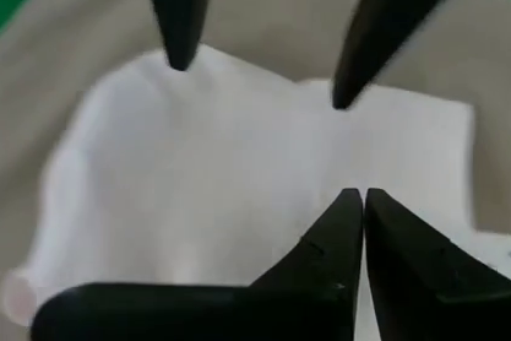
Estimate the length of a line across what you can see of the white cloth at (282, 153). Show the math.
True size ~ 15.6 cm
Edges: (42, 196), (471, 121)
Size in the image = sqrt((471 - 42)**2 + (196 - 121)**2) = 436 px
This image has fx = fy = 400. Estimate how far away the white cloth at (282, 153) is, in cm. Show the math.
Distance from the camera = focal length * true size / size in the image = 400 * 15.6 / 436 = 14.3 cm
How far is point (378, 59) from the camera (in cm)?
8.8
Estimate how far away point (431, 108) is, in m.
0.160
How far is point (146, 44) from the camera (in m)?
0.162
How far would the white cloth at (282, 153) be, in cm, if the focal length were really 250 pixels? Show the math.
Distance from the camera = focal length * true size / size in the image = 250 * 15.6 / 436 = 8.9 cm
